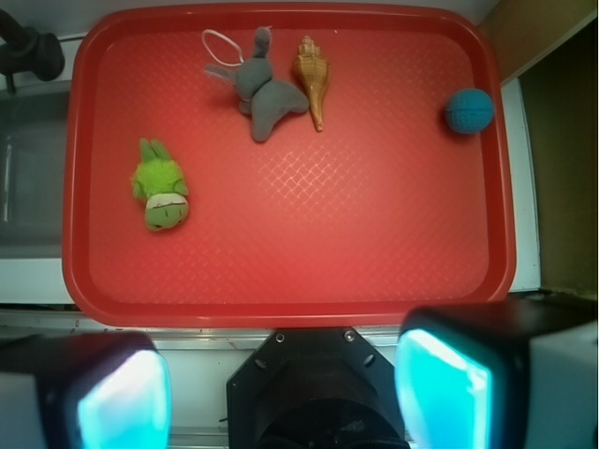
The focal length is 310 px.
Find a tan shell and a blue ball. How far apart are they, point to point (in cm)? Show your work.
Tan shell: pixel (313, 79), depth ~ 26.6 cm
Blue ball: pixel (469, 110), depth ~ 24.9 cm
Gap across the image ~ 13.4 cm
Depth gap = 26.6 - 24.9 = 1.7 cm
Distance = sqrt(gap across the image**2 + depth gap**2) = sqrt(13.4**2 + 1.7**2) = 13.5 cm
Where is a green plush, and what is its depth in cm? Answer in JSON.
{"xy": [161, 191], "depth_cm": 24.8}
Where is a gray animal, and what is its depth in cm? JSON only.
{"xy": [261, 93], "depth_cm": 25.2}
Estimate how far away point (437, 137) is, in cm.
28.2
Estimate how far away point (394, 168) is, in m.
0.279
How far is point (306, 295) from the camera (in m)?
0.268
